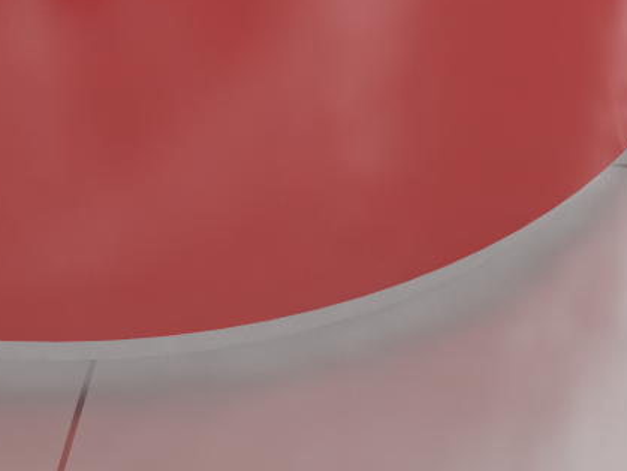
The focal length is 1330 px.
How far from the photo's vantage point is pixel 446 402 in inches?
79.0

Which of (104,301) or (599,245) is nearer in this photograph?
(104,301)

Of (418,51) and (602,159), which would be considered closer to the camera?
(418,51)

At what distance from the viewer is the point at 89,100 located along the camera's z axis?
1.63 m

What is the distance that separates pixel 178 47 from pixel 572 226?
93cm

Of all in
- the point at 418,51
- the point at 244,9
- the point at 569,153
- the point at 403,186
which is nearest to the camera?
the point at 244,9

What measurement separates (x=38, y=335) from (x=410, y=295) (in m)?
0.59

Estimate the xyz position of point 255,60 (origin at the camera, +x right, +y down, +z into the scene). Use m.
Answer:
(-0.07, -0.21, 1.63)

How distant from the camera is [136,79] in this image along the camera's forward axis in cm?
162

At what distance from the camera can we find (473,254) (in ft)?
7.13

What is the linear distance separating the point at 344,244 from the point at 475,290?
1.09ft

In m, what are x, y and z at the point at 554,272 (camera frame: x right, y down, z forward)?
(0.40, 0.06, 2.19)

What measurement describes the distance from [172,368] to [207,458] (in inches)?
6.9

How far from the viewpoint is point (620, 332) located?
2103 millimetres

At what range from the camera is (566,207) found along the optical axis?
7.54ft

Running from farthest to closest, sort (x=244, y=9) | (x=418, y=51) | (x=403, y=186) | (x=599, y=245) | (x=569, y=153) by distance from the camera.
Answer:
(x=599, y=245)
(x=569, y=153)
(x=403, y=186)
(x=418, y=51)
(x=244, y=9)

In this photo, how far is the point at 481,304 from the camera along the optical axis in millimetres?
2142

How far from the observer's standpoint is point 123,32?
1.57m

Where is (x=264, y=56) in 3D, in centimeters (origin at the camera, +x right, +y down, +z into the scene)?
(-6, -22, 163)

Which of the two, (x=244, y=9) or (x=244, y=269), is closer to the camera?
(x=244, y=9)

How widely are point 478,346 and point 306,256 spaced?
1.14ft

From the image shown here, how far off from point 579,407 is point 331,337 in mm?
403

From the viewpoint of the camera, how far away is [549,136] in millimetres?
2007
